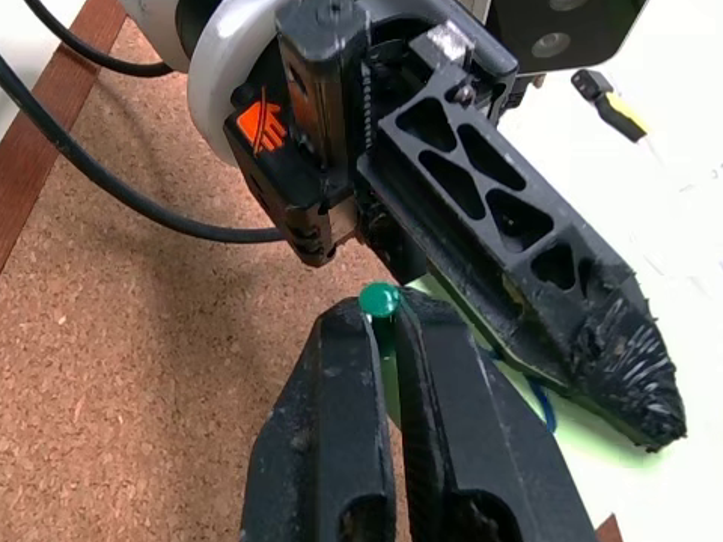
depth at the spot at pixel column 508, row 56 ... 11 centimeters.
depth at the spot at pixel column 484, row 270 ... 10 centimeters.
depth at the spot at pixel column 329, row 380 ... 7 centimeters.
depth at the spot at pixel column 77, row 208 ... 19 centimeters.
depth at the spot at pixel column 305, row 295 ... 23 centimeters.
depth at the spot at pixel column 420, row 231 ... 10 centimeters.
